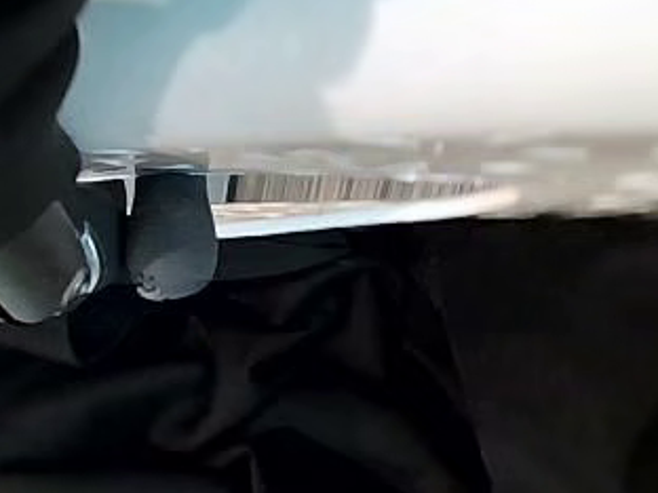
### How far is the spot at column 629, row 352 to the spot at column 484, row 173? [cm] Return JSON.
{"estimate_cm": 8.9}

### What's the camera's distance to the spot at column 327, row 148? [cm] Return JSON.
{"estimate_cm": 8.4}

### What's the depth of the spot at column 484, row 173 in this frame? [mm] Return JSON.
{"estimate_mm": 118}

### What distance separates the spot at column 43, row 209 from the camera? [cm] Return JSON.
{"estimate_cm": 7.3}

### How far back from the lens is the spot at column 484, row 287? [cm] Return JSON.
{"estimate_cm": 20.2}

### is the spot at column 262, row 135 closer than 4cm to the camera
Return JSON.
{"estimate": false}

